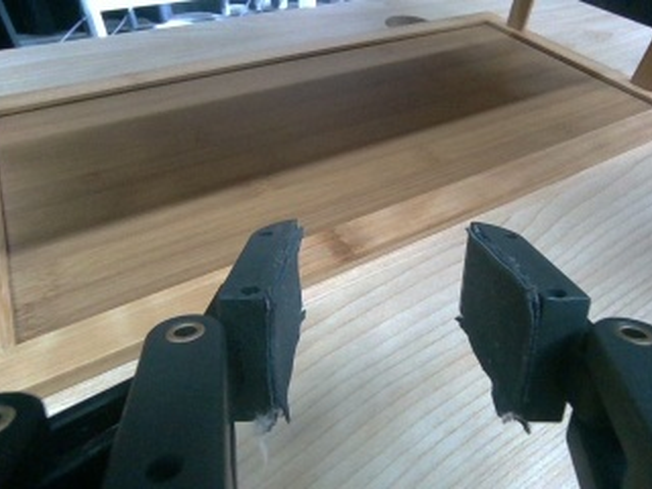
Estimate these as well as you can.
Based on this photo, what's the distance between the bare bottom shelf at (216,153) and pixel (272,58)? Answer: Just about 13.1 centimeters.
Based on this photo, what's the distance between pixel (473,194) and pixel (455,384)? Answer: Just about 11.1 centimeters.
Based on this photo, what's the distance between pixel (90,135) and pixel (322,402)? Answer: Just about 22.0 centimeters.
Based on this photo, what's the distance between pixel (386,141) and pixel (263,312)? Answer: Just about 22.5 centimeters.
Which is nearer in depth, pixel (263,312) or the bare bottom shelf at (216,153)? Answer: I'd say pixel (263,312).
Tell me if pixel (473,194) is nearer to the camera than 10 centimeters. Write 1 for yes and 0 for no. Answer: 0
